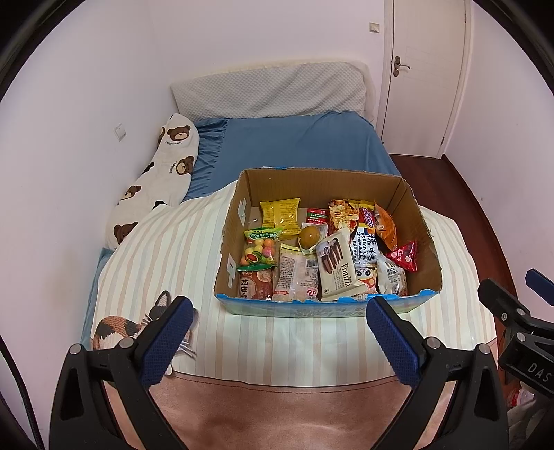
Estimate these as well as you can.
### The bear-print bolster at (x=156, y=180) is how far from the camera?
About 1182 millimetres

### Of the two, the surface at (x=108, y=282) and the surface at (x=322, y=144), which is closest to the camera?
The surface at (x=108, y=282)

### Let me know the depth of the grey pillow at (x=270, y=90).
About 1408 millimetres

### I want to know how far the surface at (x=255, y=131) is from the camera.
About 1449 millimetres

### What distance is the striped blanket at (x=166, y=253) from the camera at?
About 434 millimetres

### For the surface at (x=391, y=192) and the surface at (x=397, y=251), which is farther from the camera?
The surface at (x=391, y=192)

